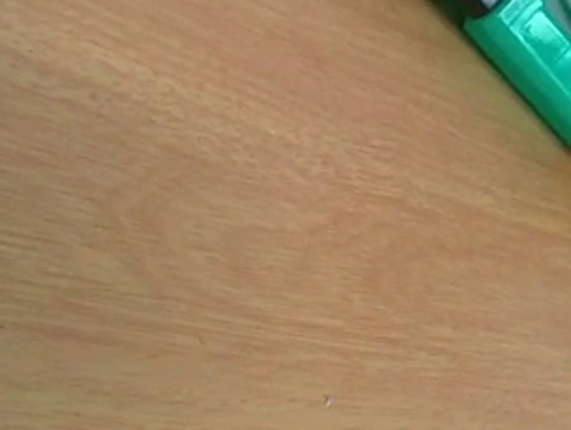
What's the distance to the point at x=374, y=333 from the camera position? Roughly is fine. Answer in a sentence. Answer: In this image, the depth of the point at x=374, y=333 is roughly 30 cm.
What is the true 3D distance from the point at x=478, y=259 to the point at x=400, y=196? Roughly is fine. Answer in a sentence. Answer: The estimated distance from the point at x=400, y=196 to the point at x=478, y=259 is 5 cm.
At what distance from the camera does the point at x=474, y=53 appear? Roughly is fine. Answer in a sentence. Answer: From the lens, the point at x=474, y=53 is about 42 cm away.
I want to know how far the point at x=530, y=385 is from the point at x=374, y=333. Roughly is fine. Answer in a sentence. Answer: The point at x=530, y=385 and the point at x=374, y=333 sit about 9 cm from each other.
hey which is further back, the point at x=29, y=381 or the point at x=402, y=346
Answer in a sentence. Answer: Out of the point at x=29, y=381 and the point at x=402, y=346, the one further from the camera is the point at x=402, y=346.
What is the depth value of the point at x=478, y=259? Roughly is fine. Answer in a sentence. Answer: The point at x=478, y=259 sits 36 cm from the camera.
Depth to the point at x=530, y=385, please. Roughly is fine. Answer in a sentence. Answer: The point at x=530, y=385 appears at a camera distance of 36 cm.
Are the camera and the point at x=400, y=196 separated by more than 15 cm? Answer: Yes.
